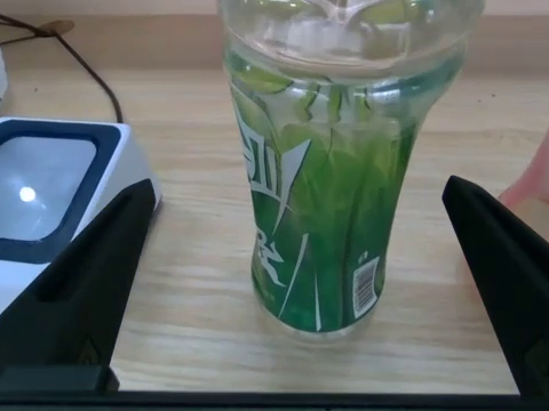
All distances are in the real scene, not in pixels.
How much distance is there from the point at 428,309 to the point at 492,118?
208 mm

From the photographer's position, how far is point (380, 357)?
0.221 m

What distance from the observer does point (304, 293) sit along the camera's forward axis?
16.4cm

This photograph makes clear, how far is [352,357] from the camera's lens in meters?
0.221

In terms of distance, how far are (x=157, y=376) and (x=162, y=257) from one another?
0.263 feet

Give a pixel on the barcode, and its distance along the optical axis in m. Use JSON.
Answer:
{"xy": [365, 280], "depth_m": 0.168}

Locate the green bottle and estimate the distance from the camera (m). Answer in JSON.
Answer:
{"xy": [318, 217], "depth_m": 0.126}

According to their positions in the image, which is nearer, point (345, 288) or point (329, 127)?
point (329, 127)

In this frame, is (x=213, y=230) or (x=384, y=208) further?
(x=213, y=230)

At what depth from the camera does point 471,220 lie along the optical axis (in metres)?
0.109

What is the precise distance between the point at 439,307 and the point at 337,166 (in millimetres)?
175

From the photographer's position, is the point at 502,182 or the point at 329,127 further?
the point at 502,182

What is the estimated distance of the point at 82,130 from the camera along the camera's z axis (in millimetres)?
233

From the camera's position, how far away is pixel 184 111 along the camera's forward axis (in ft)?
1.213

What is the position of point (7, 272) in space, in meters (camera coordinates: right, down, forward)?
(-0.130, 0.033, 0.180)

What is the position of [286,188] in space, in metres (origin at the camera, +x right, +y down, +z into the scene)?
(0.004, -0.005, 0.119)

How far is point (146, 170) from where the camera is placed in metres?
0.251

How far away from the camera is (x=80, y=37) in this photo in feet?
1.566

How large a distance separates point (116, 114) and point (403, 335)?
0.328 meters
